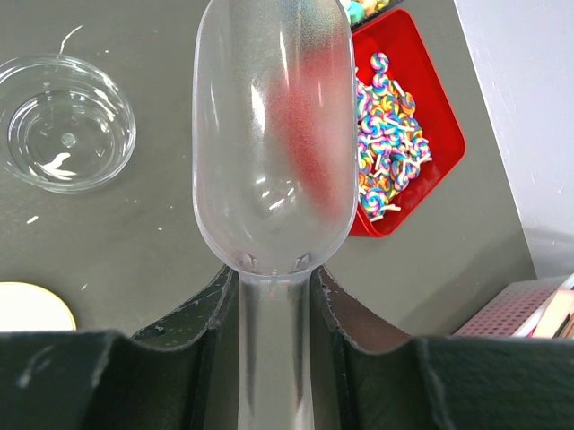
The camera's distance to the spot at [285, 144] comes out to 5in.
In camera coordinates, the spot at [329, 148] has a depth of 5in.
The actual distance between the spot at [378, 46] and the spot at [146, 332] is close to 17in.
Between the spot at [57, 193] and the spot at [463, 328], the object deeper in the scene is the spot at [463, 328].
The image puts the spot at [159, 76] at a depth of 12in.
